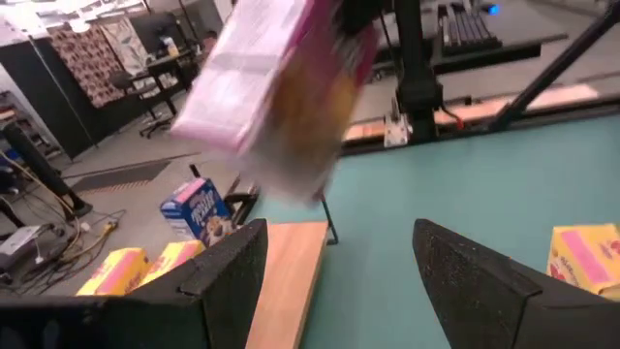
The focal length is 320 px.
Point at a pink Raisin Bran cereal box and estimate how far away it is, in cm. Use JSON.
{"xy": [269, 105], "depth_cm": 16.0}
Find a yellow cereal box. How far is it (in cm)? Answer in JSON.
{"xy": [584, 253], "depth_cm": 24.0}
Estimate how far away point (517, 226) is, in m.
0.432
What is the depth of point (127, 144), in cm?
471.7
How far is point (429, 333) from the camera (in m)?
0.347
